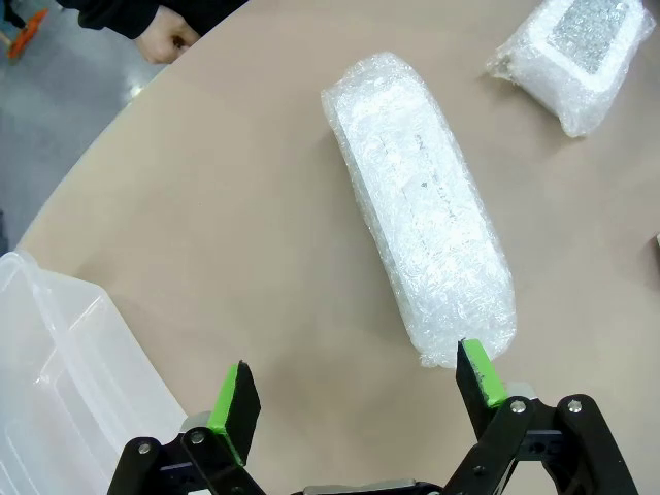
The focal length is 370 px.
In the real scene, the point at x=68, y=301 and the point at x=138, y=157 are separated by 0.15 m, point to point.
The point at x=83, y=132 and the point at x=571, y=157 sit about 1.92 m from each other.
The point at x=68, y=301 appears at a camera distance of 0.21 m.
